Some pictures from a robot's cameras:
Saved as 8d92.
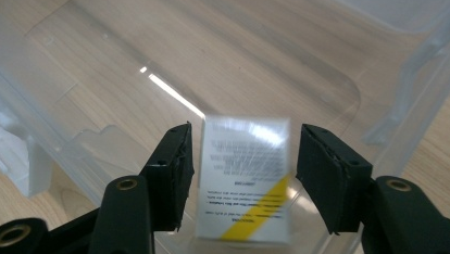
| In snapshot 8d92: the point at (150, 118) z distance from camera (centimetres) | 20.1 |
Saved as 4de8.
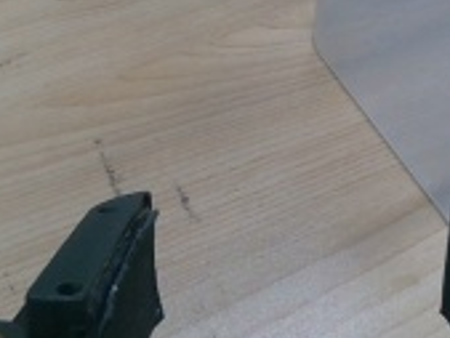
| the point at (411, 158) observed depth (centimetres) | 20.4 |
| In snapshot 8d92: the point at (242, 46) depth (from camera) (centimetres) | 22.2 |
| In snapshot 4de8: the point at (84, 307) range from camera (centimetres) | 7.1 |
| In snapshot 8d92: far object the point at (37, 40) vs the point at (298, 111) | point at (37, 40) |
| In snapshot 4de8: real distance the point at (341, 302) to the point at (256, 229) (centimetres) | 3.7 |
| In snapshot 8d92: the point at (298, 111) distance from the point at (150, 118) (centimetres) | 12.5 |
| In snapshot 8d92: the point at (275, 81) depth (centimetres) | 20.7 |
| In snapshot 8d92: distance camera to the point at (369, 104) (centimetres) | 19.7 |
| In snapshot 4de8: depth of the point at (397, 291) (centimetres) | 18.4 |
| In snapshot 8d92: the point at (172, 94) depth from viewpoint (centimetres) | 20.8 |
